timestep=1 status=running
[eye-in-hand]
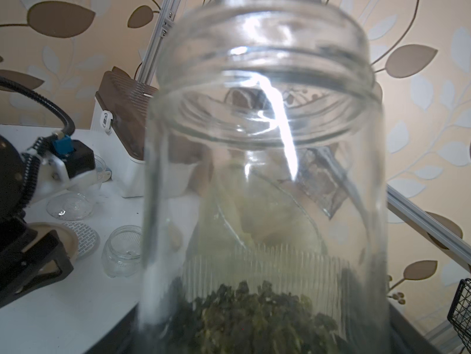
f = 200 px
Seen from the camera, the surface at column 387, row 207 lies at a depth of 18.6 inches.
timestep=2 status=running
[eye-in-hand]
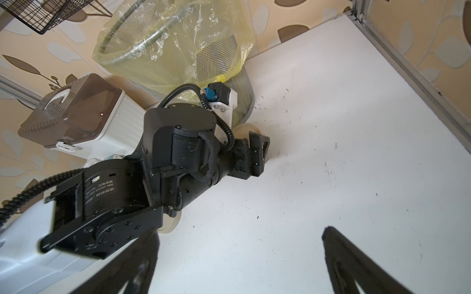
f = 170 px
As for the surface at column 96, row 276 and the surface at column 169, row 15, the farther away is the surface at column 169, row 15.
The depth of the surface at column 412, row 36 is 13.2 inches.
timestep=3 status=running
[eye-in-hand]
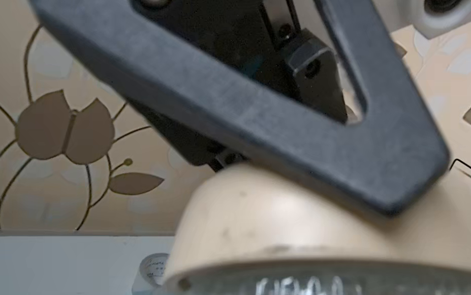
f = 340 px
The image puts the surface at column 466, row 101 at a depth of 21.5 inches.
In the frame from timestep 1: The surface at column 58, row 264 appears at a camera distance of 11.6 inches.
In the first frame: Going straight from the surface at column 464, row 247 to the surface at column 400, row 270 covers 5.7 inches.
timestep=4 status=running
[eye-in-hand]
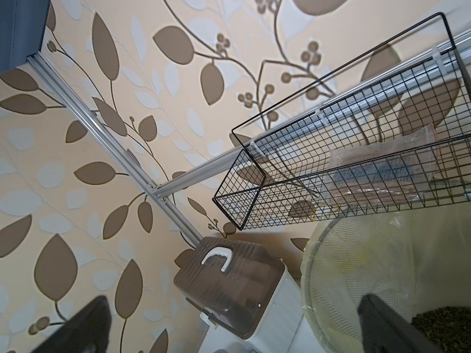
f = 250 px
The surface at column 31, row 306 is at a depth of 25.4 inches.
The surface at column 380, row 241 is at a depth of 15.1 inches.
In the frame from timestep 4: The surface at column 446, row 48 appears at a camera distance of 12.3 inches.
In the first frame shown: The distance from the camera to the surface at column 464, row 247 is 15.6 inches.
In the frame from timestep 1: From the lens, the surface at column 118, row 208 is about 22.5 inches away.
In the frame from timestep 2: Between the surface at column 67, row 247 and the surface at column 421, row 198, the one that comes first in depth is the surface at column 67, row 247.
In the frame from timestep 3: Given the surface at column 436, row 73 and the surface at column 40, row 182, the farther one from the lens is the surface at column 40, row 182.
